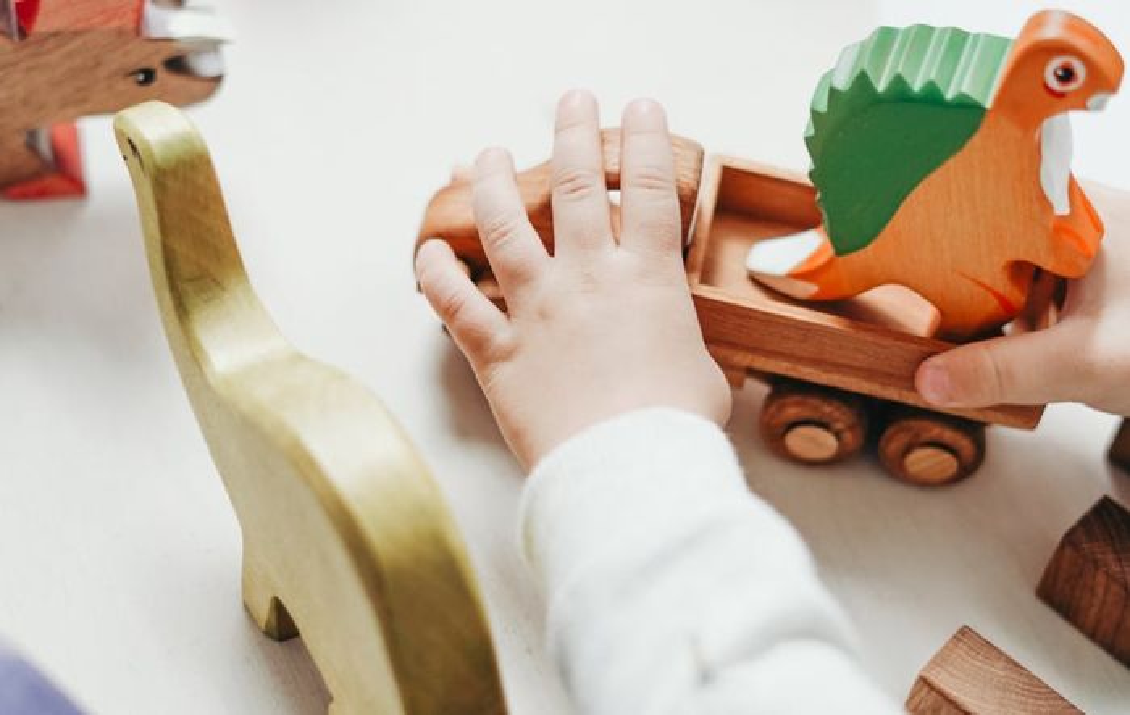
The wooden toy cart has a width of 54mm.
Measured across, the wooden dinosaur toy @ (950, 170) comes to 104mm.
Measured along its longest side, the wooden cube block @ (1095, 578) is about 37mm.
